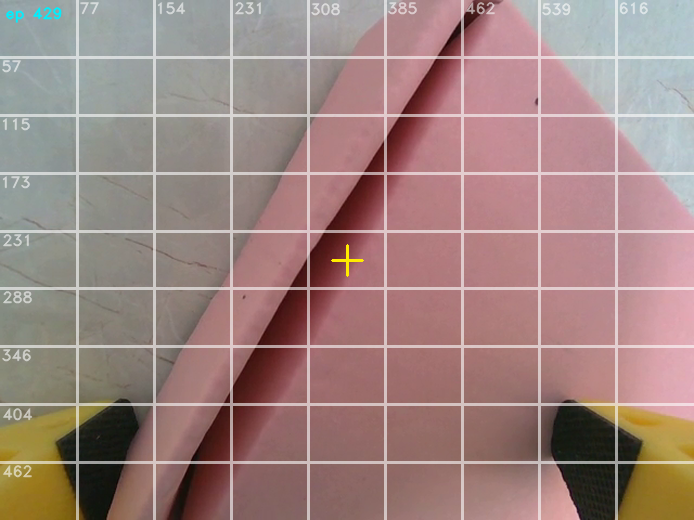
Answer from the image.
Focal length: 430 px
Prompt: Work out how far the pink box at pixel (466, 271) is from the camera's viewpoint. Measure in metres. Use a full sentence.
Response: The pink box at pixel (466, 271) sits 0.08 metres from the camera.

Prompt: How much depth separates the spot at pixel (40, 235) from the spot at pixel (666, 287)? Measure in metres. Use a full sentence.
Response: The additional distance from the camera to the spot at pixel (666, 287), beyond the spot at pixel (40, 235), is 0.02 metres.

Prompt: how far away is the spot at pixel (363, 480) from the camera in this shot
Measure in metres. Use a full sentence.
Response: The camera sees the spot at pixel (363, 480) at a depth of 0.08 metres.

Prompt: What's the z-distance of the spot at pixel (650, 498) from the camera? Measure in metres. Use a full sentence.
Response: In this image, the depth of the spot at pixel (650, 498) is roughly 0.07 metres.

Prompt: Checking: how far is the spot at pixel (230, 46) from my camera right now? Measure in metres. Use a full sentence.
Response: The depth at the spot at pixel (230, 46) is 0.09 metres.

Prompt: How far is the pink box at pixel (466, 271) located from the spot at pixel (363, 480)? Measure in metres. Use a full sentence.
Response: The Euclidean distance from the pink box at pixel (466, 271) to the spot at pixel (363, 480) measures 0.04 metres.

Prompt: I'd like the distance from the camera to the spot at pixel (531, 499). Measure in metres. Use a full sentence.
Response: Along the camera's viewing axis, the spot at pixel (531, 499) is 0.10 metres out.

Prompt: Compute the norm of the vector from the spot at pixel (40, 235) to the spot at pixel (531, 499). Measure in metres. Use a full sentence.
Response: The distance of the spot at pixel (40, 235) from the spot at pixel (531, 499) is about 0.12 metres.

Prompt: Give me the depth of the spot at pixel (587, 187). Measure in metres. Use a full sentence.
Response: From the viewpoint of this photo, the spot at pixel (587, 187) is 0.09 metres away.

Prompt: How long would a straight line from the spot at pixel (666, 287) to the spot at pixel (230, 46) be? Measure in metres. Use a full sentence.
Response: A straight line from the spot at pixel (666, 287) to the spot at pixel (230, 46) would be 0.11 metres long.

